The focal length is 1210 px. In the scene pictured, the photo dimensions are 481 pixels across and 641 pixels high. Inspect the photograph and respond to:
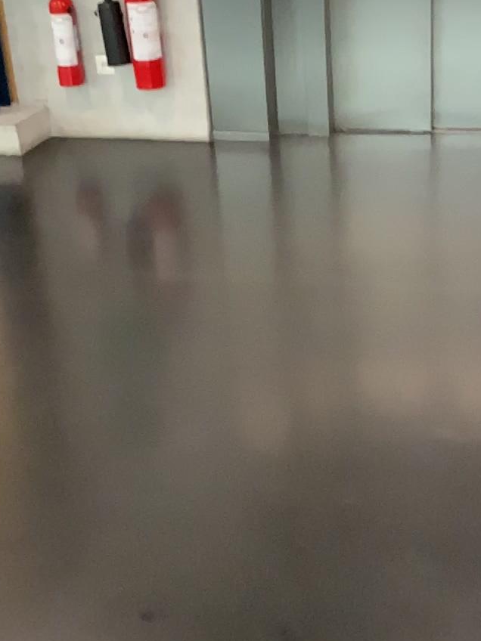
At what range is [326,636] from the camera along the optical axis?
2.33 metres

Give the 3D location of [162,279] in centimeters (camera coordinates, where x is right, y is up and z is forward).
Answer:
(-26, 14, 402)

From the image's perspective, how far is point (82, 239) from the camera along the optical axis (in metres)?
4.42

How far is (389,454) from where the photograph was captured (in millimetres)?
2917

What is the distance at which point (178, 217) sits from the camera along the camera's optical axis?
455cm

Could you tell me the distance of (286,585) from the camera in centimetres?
248

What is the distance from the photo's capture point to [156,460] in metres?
2.98

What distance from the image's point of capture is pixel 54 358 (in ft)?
11.6

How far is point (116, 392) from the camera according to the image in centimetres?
332

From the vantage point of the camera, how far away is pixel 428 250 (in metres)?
4.08
